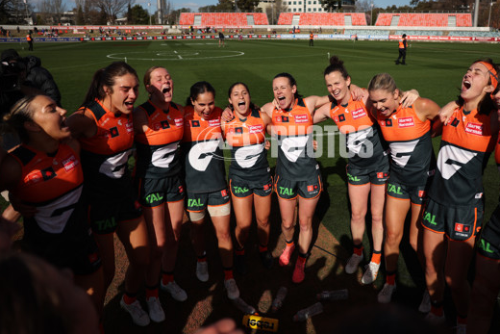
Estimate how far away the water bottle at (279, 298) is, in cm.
414.5
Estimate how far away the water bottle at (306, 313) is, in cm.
390.0
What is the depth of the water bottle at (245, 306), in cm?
405.9
